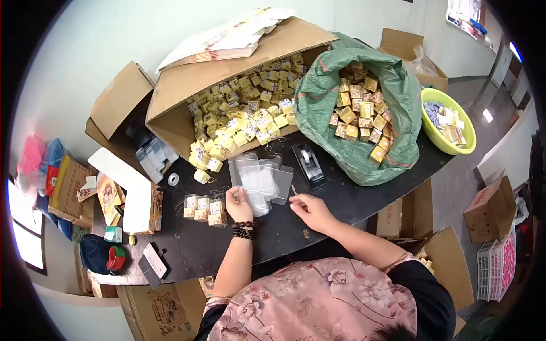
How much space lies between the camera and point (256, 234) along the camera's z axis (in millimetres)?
530

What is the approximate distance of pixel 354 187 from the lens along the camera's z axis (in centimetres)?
54.2

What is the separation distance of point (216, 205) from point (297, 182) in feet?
0.931

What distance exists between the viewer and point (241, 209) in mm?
449

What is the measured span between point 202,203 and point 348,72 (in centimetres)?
75.6

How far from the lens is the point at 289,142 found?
0.650 m

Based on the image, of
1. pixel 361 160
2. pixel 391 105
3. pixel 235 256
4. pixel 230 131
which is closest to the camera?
pixel 235 256

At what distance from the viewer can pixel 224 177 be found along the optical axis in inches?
25.66

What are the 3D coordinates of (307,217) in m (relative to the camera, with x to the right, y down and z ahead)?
(0.073, 0.105, 0.409)

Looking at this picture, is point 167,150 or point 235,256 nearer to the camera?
point 235,256

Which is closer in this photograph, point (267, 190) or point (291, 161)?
point (267, 190)

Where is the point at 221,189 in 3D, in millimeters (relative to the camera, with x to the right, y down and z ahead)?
(-208, 57, 627)

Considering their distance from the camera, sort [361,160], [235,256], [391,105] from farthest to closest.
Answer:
[361,160], [391,105], [235,256]

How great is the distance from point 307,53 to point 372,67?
0.365 metres

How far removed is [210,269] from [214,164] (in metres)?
0.389

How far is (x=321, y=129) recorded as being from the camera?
552 millimetres

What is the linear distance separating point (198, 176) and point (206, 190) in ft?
0.217

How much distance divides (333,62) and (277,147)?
1.208 ft

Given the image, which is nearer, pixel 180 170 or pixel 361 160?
pixel 361 160

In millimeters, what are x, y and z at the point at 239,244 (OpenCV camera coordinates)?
(-95, 175, 404)

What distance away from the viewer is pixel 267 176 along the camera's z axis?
554 mm

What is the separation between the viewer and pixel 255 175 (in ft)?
1.833

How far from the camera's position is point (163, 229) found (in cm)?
60.4
